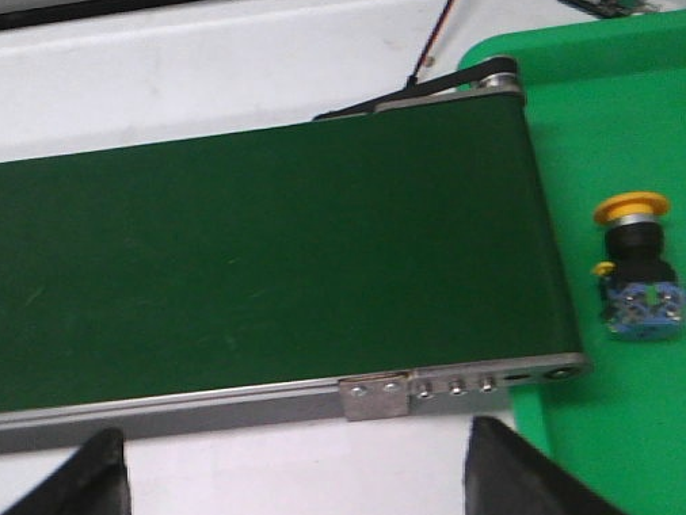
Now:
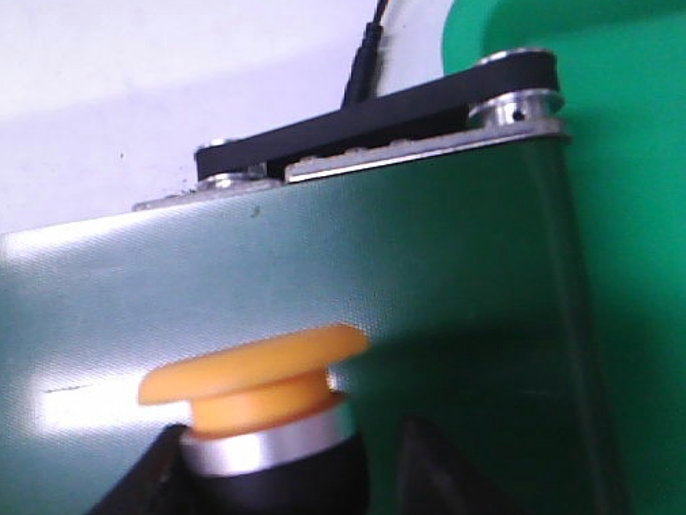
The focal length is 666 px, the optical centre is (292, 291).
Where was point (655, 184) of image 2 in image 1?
[576, 161]
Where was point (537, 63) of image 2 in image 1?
[507, 63]
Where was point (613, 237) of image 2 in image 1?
[554, 187]
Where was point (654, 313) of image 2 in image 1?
[580, 226]
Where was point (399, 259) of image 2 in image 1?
[437, 147]
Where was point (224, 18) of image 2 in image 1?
[319, 74]
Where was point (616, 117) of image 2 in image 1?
[552, 127]
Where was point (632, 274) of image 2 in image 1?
[566, 205]
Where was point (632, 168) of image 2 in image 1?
[563, 152]
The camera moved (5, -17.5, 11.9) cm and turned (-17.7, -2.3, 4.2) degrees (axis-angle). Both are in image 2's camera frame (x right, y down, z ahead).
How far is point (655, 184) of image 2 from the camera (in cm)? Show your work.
In image 1: (576, 161)
Lens distortion: small
With the camera's turn undone = (576, 161) rotated by (17.7, 2.3, -4.2) degrees = (627, -105)
Parallax in y = -105 - 184 = -289 px
Pixels from centre = -105 - 291 = -396 px
Depth = (focal length * move down - pixels from centre * move ahead) / parallax = (666 * (-17.5) - (-396) * 11.9) / (-289) = (-11655 - (-4712.4)) / (-289) = -6942.6 / (-289) = 24.0 cm
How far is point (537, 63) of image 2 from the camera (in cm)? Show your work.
In image 1: (507, 63)
Lens distortion: small
With the camera's turn undone = (507, 63) rotated by (17.7, 2.3, -4.2) degrees = (551, -231)
Parallax in y = -231 - 63 = -294 px
Pixels from centre = -231 - 291 = -522 px
Depth = (focal length * move down - pixels from centre * move ahead) / parallax = (666 * (-17.5) - (-522) * 11.9) / (-294) = (-11655 - (-6211.8)) / (-294) = -5443.2 / (-294) = 18.5 cm
